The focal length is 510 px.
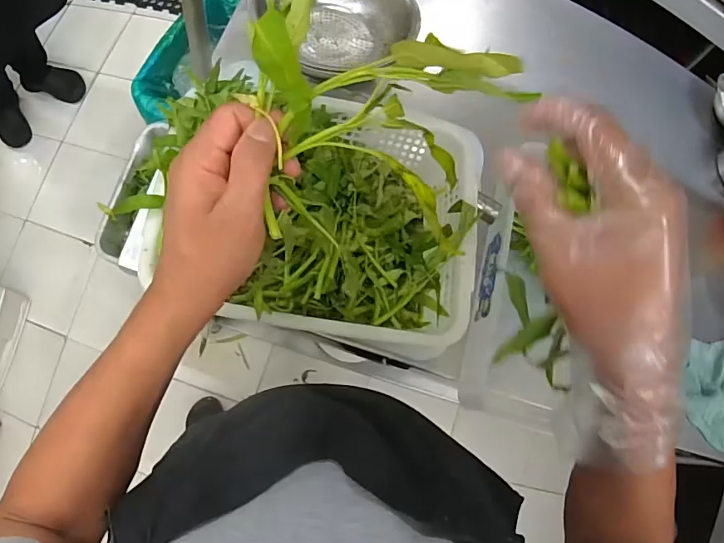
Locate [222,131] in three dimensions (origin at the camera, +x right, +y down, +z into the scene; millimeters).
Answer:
(-83, -86, 296)

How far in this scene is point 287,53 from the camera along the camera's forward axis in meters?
0.27

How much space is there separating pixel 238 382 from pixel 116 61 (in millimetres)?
1154

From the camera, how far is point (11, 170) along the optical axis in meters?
1.37

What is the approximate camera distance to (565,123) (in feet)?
0.74

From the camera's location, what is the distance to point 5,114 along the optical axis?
1.36m

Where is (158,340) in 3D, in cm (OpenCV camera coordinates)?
(-13.1, 4.5, 31.1)

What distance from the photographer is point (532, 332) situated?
1.125ft

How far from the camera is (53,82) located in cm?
139.0

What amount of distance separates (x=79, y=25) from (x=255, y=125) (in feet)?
5.76

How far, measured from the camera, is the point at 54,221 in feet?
4.55

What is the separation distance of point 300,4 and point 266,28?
27 mm

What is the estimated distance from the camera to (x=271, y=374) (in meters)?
1.42

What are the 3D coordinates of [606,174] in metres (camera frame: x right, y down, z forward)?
(0.116, -0.043, 0.216)

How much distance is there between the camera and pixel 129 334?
0.31 metres

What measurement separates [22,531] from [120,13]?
181.2 centimetres
